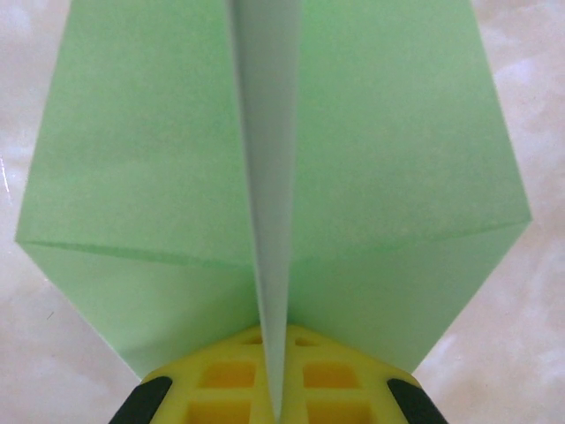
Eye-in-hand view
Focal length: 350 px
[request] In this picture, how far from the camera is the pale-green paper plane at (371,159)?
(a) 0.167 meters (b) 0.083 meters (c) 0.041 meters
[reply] (b) 0.083 meters
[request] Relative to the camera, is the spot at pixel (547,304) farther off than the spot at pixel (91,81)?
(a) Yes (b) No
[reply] (a) Yes
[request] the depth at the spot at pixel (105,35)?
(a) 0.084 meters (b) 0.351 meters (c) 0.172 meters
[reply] (a) 0.084 meters
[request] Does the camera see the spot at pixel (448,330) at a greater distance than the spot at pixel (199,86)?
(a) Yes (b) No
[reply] (a) Yes
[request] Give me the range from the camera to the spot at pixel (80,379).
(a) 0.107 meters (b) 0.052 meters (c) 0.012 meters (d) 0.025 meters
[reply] (a) 0.107 meters
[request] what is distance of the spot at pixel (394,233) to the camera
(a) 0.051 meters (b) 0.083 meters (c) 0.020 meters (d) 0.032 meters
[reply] (b) 0.083 meters
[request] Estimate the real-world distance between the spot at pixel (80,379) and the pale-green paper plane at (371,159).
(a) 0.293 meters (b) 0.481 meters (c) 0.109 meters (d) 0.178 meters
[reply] (c) 0.109 meters
